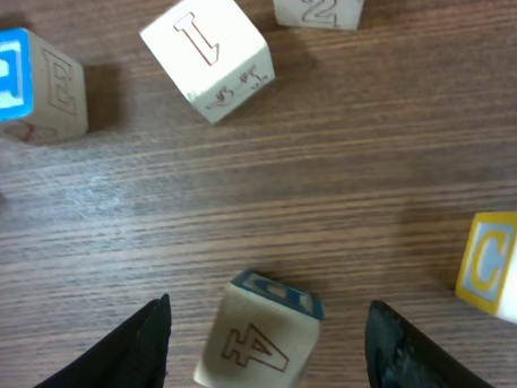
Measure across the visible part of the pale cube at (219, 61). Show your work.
Physical span: about 4.0 cm
Opposite edges: (176, 5), (248, 99)
Span in the image = sqrt((248 - 176)^2 + (99 - 5)^2) = 118 px
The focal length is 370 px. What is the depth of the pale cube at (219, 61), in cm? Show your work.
Depth = focal length * physical span / span in the image = 370 * 4.0 / 118 = 12.5 cm
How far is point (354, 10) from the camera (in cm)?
12.6
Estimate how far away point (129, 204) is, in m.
0.144
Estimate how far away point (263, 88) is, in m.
0.141
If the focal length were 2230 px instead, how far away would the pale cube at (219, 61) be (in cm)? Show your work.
Depth = focal length * physical span / span in the image = 2230 * 4.0 / 118 = 75.6 cm
